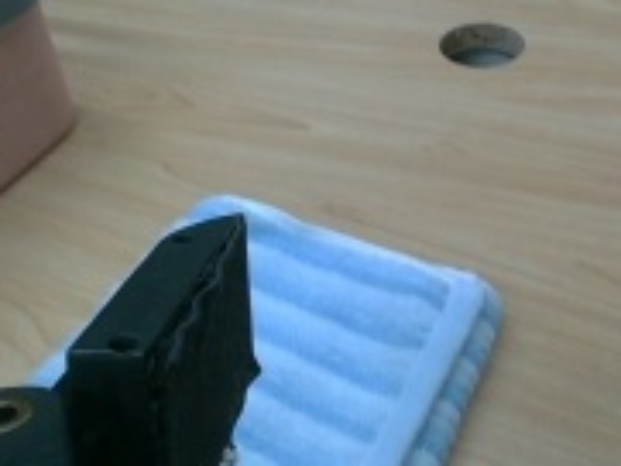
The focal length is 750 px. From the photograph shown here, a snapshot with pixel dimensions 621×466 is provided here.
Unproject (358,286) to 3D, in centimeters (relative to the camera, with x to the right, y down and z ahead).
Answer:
(1.9, 2.0, 27.9)

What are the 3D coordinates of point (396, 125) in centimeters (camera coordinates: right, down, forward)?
(4.5, -5.5, 38.0)

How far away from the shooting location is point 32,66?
372mm

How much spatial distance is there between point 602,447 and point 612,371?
3.1 cm

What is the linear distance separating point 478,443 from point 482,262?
0.275ft

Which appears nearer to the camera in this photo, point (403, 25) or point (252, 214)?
point (252, 214)

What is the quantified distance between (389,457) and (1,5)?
0.260m

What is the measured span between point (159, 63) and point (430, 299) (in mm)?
265

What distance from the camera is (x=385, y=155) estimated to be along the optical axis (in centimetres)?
36.3

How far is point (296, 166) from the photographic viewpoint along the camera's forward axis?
0.366 meters

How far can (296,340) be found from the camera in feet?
0.890

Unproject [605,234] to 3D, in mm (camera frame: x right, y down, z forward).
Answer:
(126, 1, 305)

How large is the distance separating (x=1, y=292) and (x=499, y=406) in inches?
8.43

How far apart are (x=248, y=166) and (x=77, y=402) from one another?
305 mm

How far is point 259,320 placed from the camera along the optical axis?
0.916 ft

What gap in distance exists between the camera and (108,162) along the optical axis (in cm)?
39.1

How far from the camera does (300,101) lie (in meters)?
0.406

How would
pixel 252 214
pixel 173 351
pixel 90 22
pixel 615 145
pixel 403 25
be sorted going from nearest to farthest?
1. pixel 173 351
2. pixel 252 214
3. pixel 615 145
4. pixel 403 25
5. pixel 90 22

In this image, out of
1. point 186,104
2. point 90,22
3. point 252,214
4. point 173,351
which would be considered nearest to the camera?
point 173,351

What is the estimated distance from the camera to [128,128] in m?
0.410

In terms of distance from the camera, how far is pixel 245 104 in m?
0.411

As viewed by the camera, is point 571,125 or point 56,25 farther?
point 56,25
